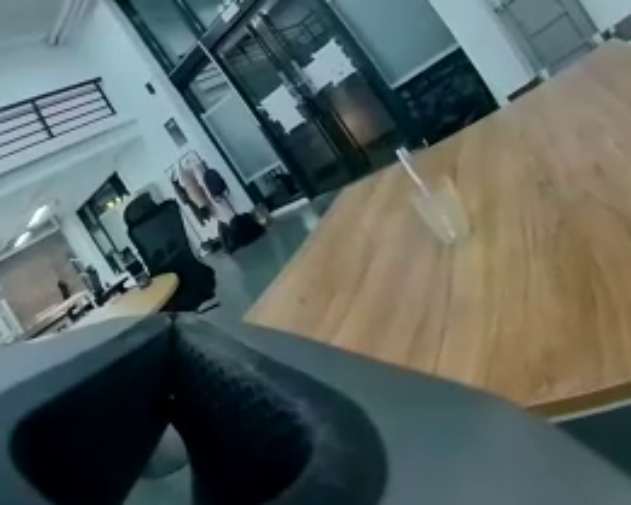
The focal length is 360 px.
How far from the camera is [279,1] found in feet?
11.07

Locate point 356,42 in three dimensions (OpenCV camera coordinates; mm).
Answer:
(536, -2059, 3398)

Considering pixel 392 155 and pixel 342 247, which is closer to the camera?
pixel 342 247

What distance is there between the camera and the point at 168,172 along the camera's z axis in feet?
16.57

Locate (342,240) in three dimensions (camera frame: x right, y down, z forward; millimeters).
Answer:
(66, -29, 949)

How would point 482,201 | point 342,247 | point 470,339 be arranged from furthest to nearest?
1. point 342,247
2. point 482,201
3. point 470,339

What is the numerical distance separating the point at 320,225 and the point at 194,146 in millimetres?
4005

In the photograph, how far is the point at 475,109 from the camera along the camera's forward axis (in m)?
2.98

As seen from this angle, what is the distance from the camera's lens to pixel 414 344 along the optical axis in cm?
48.9

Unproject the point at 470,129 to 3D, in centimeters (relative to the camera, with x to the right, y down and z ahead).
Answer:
(47.4, -33.4, 107.5)

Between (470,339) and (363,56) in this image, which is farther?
(363,56)

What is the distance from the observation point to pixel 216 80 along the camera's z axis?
4273 mm

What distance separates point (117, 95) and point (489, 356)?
5.77 m

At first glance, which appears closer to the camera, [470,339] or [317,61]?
[470,339]

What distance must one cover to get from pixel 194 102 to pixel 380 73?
2638 mm

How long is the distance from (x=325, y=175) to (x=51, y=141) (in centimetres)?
344.5

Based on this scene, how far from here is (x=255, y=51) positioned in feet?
12.59

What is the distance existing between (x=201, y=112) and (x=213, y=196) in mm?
1255

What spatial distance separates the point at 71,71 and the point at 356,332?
5.86m

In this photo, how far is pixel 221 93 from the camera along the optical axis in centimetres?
435.7

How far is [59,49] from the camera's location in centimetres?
406.2

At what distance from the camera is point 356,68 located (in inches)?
139.94

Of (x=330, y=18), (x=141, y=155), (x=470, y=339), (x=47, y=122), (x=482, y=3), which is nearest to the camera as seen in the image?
(x=470, y=339)
